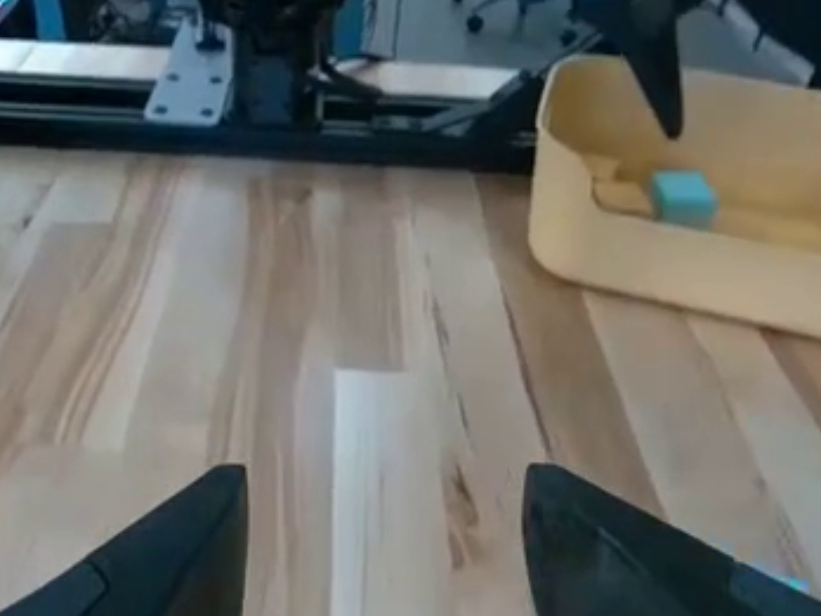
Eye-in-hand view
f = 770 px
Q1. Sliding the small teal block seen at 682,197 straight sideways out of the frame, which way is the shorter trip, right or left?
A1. right

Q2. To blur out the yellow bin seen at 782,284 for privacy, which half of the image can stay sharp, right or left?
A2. left

